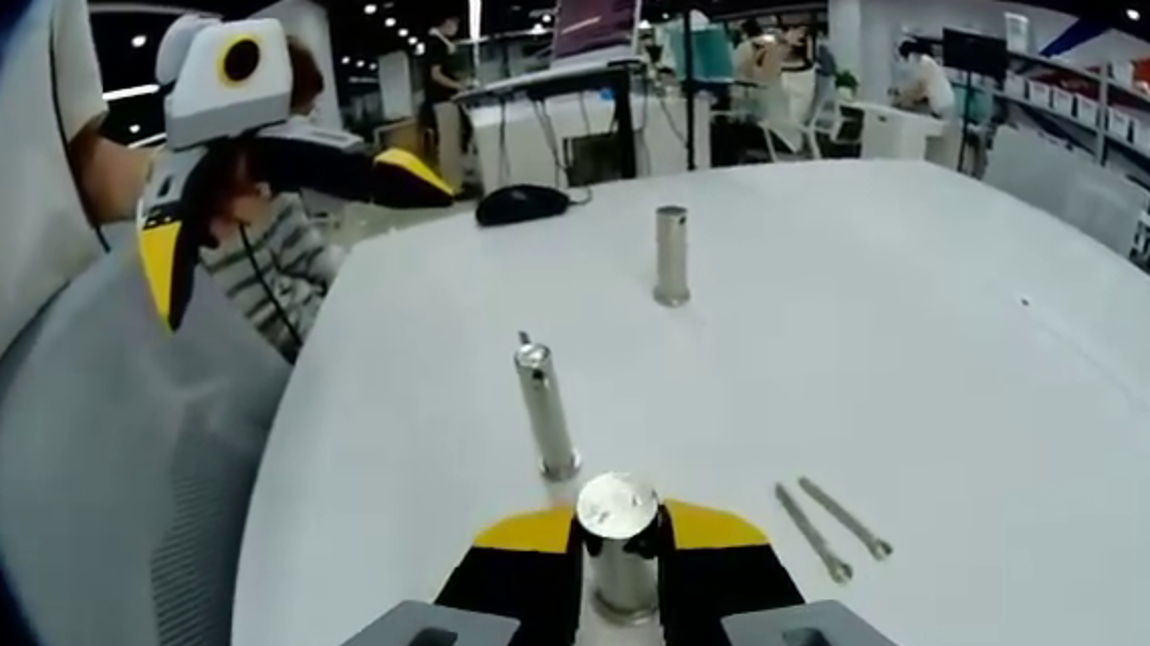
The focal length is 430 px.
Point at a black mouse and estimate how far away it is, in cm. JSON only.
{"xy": [521, 202], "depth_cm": 46.0}
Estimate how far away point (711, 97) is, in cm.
191.2
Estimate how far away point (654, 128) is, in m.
1.94
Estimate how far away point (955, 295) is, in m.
0.27
